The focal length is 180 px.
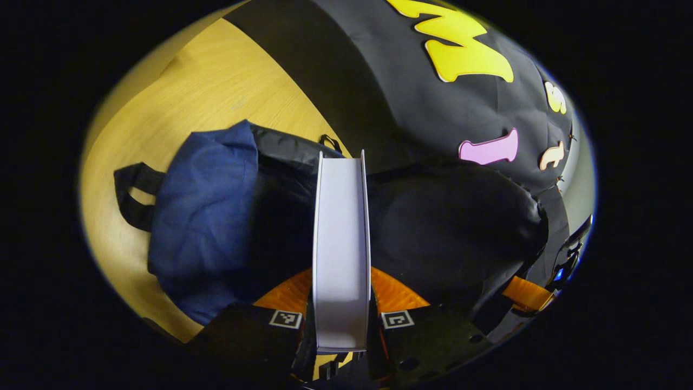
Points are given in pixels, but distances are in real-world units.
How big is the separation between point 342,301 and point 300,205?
15.4cm

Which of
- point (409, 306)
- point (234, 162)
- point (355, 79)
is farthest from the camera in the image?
point (355, 79)

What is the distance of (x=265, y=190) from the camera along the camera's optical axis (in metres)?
0.184

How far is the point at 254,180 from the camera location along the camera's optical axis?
0.583 feet

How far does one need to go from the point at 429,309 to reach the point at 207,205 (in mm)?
196

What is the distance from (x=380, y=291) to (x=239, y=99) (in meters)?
0.320

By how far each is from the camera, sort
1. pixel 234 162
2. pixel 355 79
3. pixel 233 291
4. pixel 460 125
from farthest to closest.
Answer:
pixel 460 125 → pixel 355 79 → pixel 234 162 → pixel 233 291

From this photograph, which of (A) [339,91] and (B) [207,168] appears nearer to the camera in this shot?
(B) [207,168]

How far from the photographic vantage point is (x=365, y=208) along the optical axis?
4.48 inches

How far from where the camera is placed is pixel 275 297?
0.280 feet

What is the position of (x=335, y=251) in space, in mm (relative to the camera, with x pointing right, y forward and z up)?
(-6, 104, -39)

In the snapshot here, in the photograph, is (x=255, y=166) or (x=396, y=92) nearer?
(x=255, y=166)

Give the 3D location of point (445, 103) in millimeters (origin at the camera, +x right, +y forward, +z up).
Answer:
(264, 332, 281)

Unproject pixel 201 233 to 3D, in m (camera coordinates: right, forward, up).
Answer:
(-0.134, 0.114, -0.039)

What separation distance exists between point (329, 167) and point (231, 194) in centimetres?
11.1

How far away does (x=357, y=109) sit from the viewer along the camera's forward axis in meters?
0.397

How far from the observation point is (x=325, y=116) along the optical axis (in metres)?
0.436

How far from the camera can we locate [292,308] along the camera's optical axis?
0.076m

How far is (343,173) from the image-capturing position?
12.7 cm

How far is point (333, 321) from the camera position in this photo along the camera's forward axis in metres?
0.082

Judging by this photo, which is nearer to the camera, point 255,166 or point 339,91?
point 255,166

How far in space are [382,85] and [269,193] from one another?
36.9 centimetres

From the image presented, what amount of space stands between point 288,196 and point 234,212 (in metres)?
0.075
